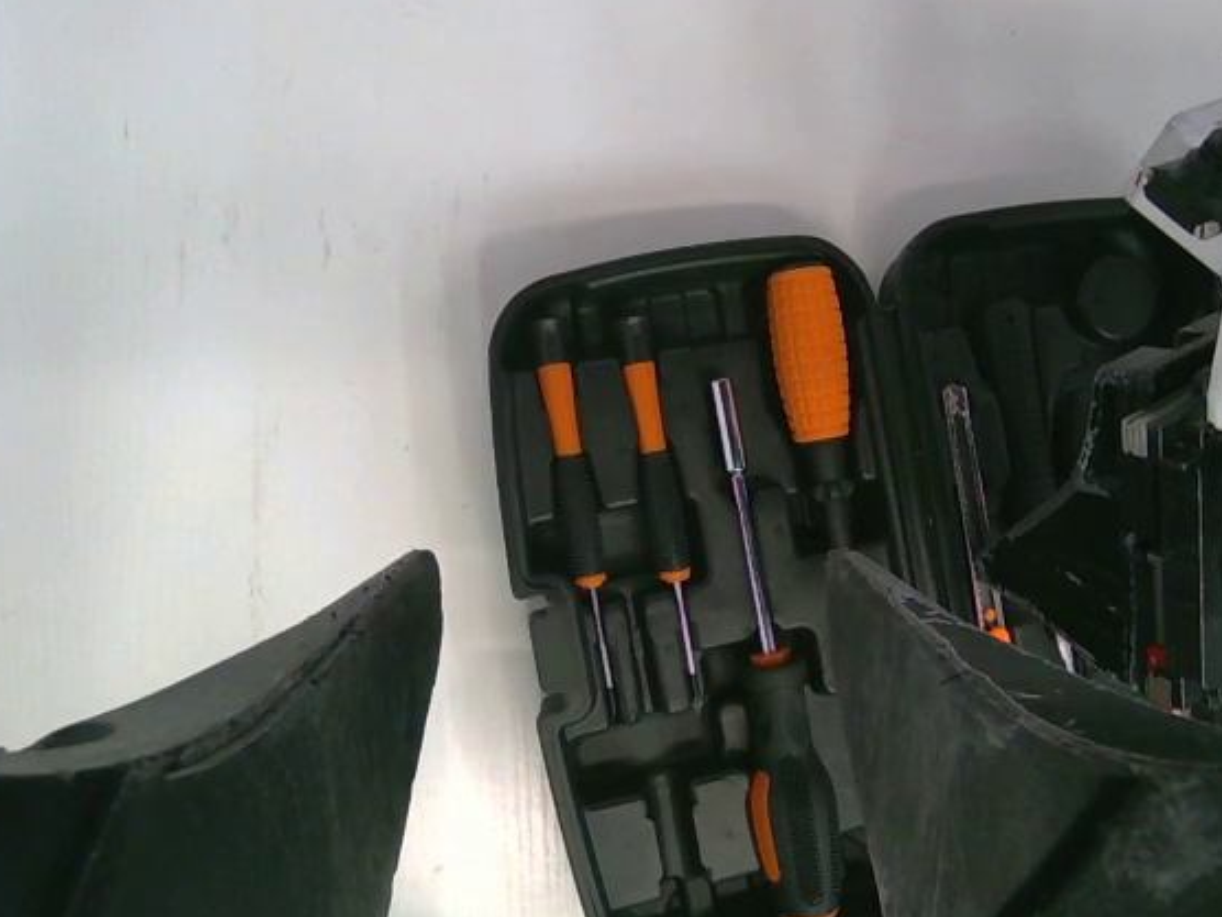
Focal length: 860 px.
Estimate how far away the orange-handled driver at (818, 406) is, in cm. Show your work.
Actual size: about 2.3 cm
Edge pixels: (785, 410), (849, 403)
Size in the image = sqrt((849 - 785)^2 + (410 - 403)^2) = 64 px
Distance = focal length * actual size / size in the image = 860 * 2.3 / 64 = 30.9 cm
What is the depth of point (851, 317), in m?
0.313
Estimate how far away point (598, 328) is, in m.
0.299
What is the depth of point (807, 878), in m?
0.296
